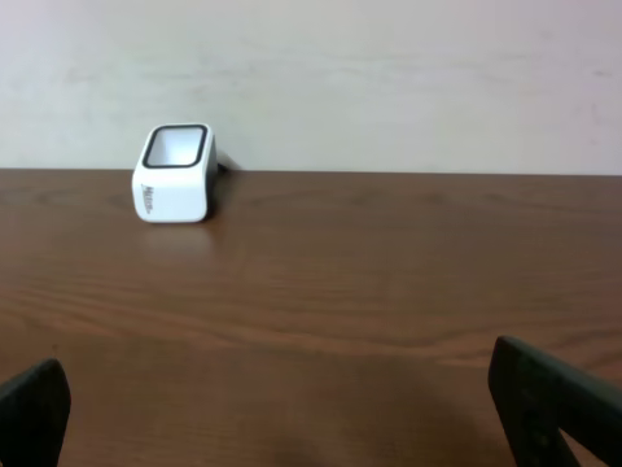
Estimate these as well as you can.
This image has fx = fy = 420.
[request] Compute the depth of the spot at pixel [145, 238] in camera coordinates.
A: 779 mm B: 459 mm
[reply] B: 459 mm
[request] Please tell me the depth of the spot at pixel [302, 359] as seen from the camera.
A: 201 mm B: 490 mm C: 314 mm
[reply] C: 314 mm
[request] Depth reading at the spot at pixel [358, 432]?
A: 156 mm B: 265 mm
[reply] B: 265 mm
[request] Which sits in front relative to the camera, the spot at pixel [196, 291] or the spot at pixel [367, 55]?
A: the spot at pixel [196, 291] B: the spot at pixel [367, 55]
[reply] A: the spot at pixel [196, 291]
[request] Which lies at the greater depth: the spot at pixel [97, 199] or the spot at pixel [316, 258]?
A: the spot at pixel [97, 199] B: the spot at pixel [316, 258]
[reply] A: the spot at pixel [97, 199]
[request] Report the point-to-point distance between the spot at pixel [367, 55] and the spot at pixel [316, 258].
A: 172 mm B: 270 mm
[reply] B: 270 mm
